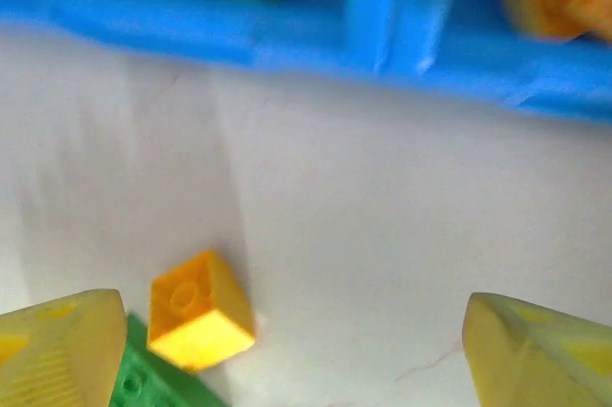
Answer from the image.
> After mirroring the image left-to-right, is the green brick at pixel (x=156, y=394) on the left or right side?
right
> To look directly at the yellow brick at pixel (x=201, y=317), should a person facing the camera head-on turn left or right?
right
